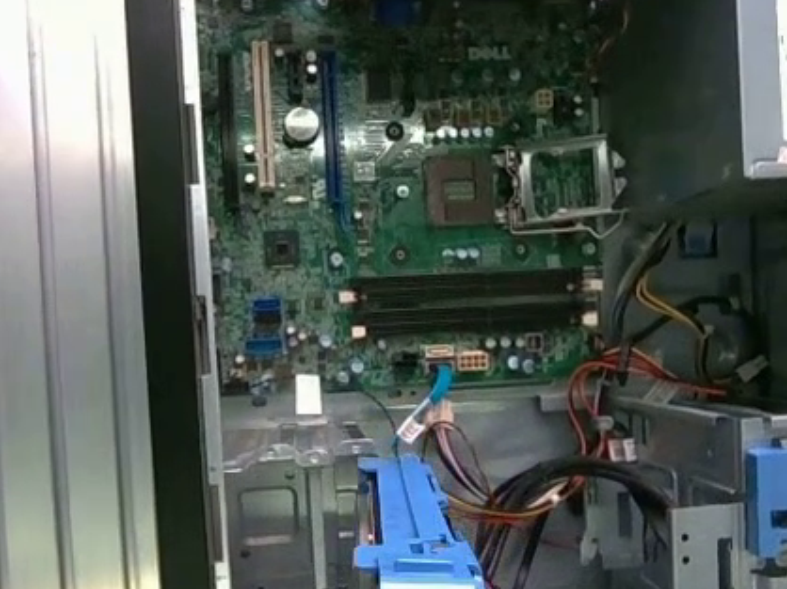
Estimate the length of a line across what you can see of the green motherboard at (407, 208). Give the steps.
Actual size: about 21.8 cm
Opposite edges: (400, 25), (414, 384)
Size in pixels = sqrt((414 - 400)^2 + (384 - 25)^2) = 359 px
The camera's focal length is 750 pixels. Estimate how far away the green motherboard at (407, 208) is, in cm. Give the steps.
Depth = focal length * actual size / size in pixels = 750 * 21.8 / 359 = 45.5 cm
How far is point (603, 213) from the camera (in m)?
0.44
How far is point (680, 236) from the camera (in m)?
0.48
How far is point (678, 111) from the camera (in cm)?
37.3
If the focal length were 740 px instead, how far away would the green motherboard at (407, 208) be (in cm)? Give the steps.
Depth = focal length * actual size / size in pixels = 740 * 21.8 / 359 = 44.9 cm
